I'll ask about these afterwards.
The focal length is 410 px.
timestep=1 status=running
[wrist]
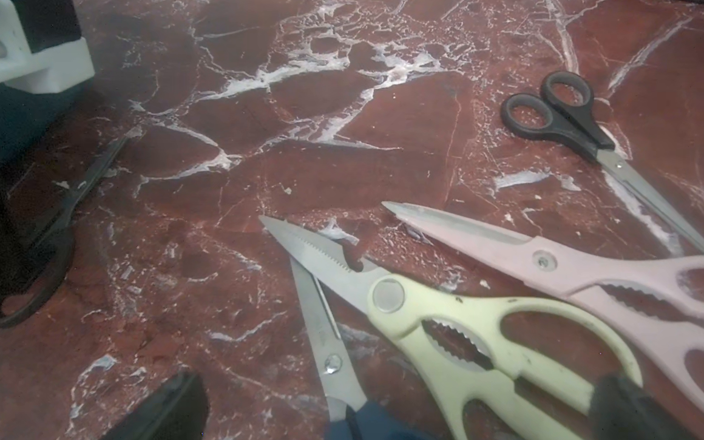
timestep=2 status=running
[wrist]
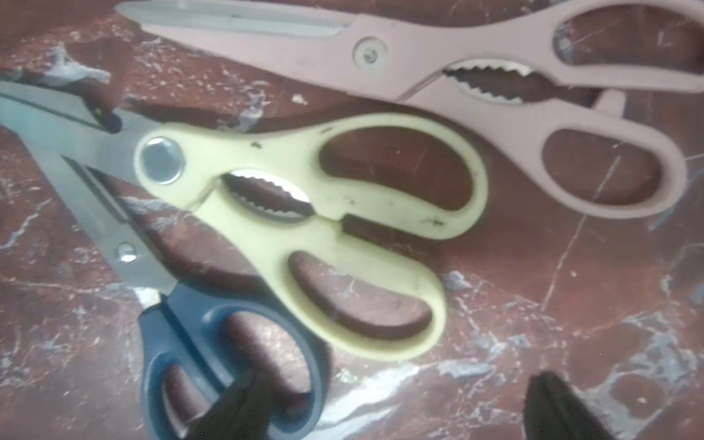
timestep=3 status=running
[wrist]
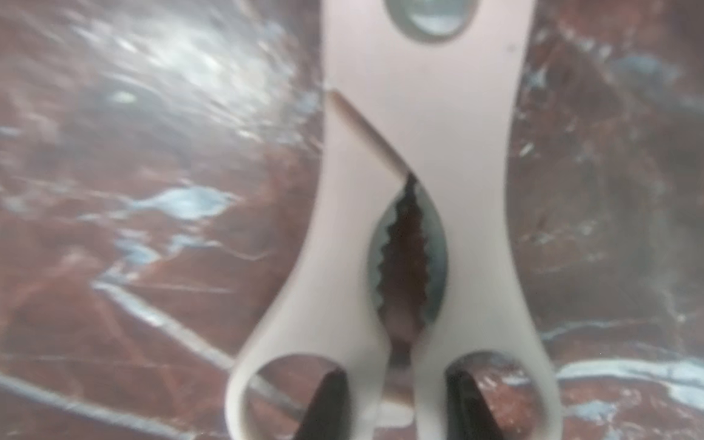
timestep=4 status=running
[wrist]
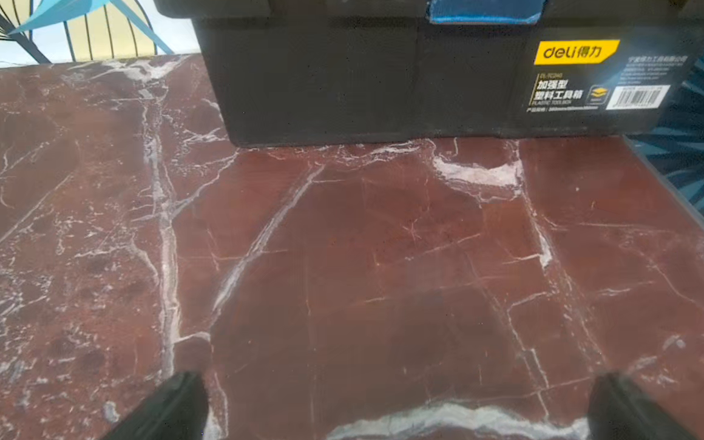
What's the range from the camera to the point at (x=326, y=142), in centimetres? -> 29.9 cm.
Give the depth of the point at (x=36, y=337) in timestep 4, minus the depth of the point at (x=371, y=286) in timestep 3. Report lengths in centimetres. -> 14.2 cm.
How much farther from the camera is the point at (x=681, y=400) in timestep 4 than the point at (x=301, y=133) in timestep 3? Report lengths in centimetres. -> 12.1 cm.
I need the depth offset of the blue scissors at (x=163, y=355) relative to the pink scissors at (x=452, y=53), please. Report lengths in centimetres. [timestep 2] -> 3.6 cm.
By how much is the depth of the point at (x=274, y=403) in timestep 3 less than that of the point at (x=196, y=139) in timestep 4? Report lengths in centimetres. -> 19.2 cm.
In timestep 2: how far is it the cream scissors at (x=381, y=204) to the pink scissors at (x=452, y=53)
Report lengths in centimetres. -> 5.5 cm.
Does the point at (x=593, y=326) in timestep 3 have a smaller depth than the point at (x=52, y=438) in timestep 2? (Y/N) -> Y.
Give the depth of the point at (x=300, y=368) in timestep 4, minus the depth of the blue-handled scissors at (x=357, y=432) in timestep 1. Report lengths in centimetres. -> 2.8 cm.
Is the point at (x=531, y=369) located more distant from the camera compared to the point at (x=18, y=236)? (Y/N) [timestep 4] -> N.
